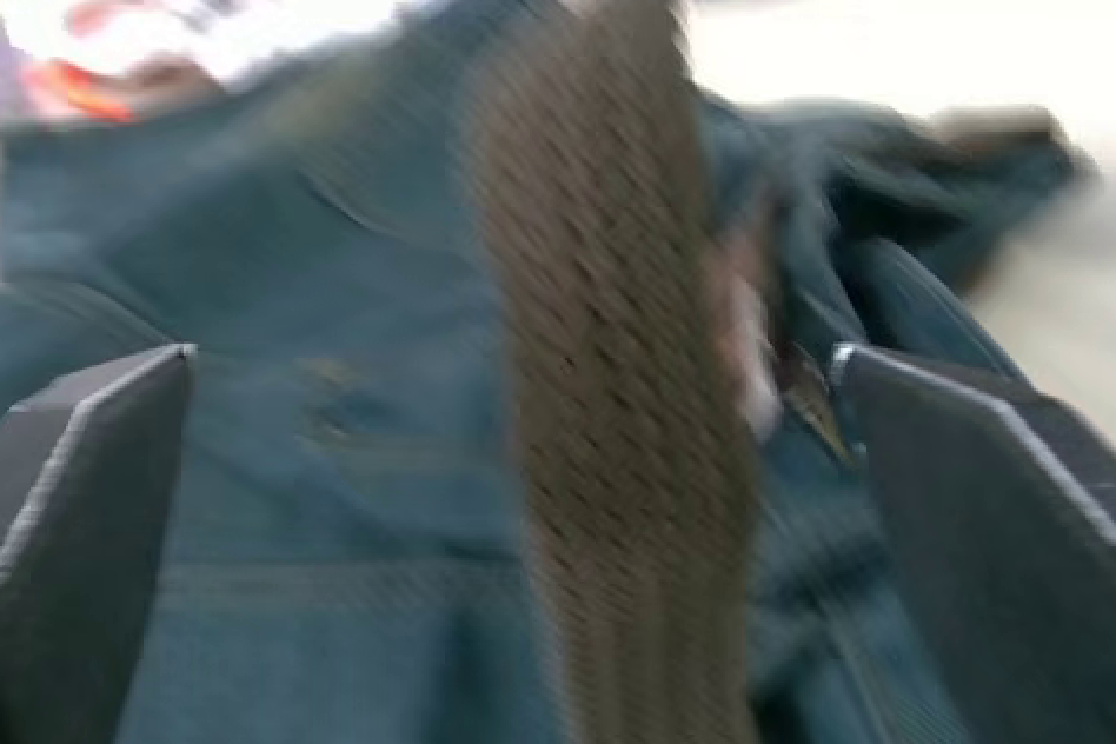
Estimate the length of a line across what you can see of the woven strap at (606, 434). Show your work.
Physical span ~ 2.5 cm
Endpoints: (518, 447), (737, 415)
Span in the image = sqrt((737 - 518)**2 + (447 - 415)**2) = 221 px
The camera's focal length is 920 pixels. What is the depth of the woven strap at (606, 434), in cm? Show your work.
Distance from the camera = focal length * physical span / span in the image = 920 * 2.5 / 221 = 10.4 cm
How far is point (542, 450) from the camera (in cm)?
10.7
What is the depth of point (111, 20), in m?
0.536
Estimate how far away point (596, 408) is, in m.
0.104
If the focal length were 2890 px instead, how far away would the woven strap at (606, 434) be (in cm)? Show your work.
Distance from the camera = focal length * physical span / span in the image = 2890 * 2.5 / 221 = 32.7 cm
